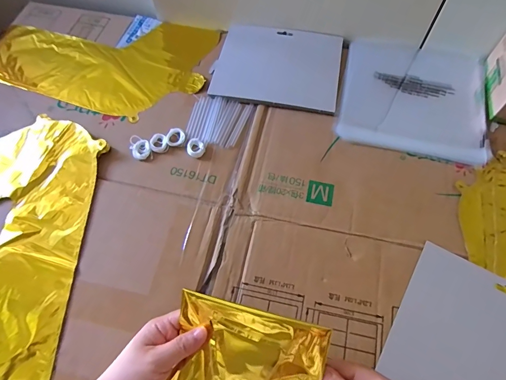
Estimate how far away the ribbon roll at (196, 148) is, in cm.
48.6
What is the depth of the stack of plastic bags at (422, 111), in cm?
54.3
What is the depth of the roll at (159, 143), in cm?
49.0
